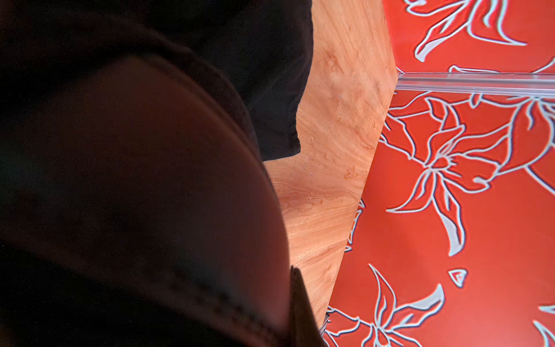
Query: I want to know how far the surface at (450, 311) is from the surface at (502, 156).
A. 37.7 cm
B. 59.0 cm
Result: A. 37.7 cm
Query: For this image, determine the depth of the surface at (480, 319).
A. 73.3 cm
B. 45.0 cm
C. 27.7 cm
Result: B. 45.0 cm
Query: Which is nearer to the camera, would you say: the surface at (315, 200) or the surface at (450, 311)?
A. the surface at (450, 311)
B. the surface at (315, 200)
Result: B. the surface at (315, 200)
